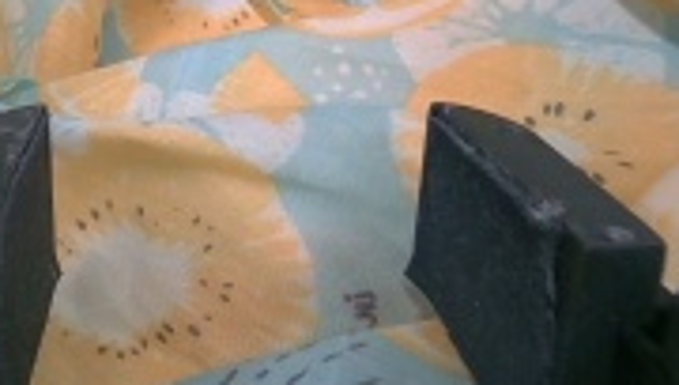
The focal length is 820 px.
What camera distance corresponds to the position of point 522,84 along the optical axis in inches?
6.19

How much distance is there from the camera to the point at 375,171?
15.3 centimetres

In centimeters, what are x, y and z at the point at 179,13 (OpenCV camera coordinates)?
(-3.8, -4.2, 18.7)

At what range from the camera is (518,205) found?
93 mm

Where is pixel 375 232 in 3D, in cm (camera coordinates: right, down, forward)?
(0.6, 0.7, 15.2)

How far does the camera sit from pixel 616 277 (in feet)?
0.279

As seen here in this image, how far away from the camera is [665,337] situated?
3.31 inches

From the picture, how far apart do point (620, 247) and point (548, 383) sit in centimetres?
1.6

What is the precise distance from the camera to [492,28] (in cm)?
16.3

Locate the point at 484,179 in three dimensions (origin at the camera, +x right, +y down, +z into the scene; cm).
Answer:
(1.6, -0.2, 10.0)

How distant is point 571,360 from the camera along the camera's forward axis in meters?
0.088

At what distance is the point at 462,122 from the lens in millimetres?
117

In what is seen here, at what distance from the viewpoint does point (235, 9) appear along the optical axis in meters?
0.184
